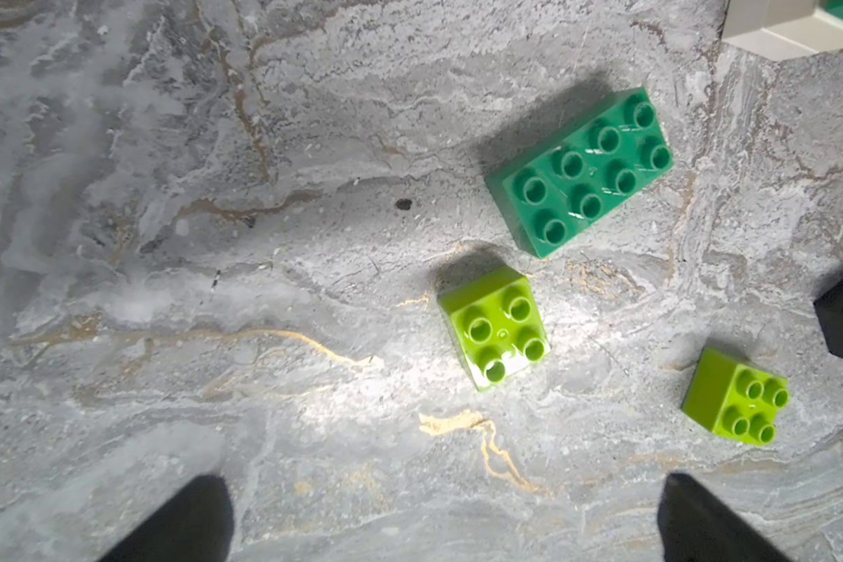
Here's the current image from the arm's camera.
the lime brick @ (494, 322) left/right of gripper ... right
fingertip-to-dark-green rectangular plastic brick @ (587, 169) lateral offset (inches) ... 1.9 right
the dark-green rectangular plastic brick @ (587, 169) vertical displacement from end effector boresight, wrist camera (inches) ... 1.4 up
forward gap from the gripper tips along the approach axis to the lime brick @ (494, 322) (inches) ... 2.8
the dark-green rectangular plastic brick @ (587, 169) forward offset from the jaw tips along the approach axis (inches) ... 3.7
